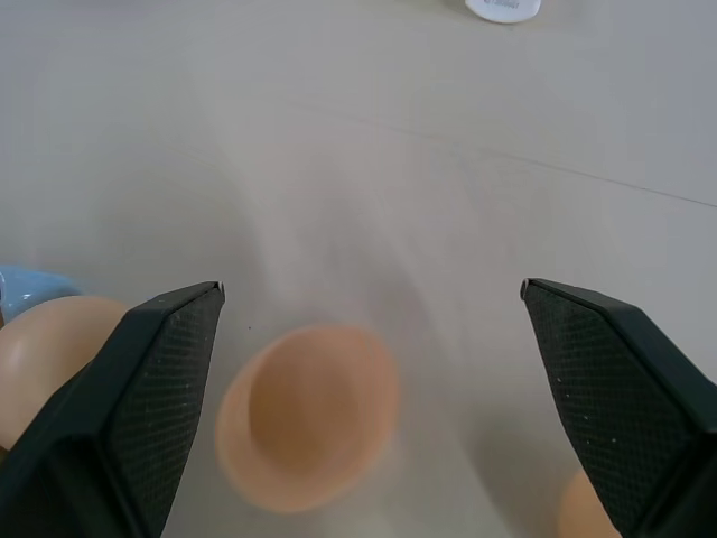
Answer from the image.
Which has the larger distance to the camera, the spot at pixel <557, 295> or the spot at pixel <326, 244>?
the spot at pixel <326, 244>
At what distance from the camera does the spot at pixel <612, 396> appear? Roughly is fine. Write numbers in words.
sixty-nine millimetres
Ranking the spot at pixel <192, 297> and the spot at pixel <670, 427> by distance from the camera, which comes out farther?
the spot at pixel <192, 297>
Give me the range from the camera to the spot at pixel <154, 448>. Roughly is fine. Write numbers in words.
sixty-five millimetres
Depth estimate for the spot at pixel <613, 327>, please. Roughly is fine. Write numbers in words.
seventy millimetres
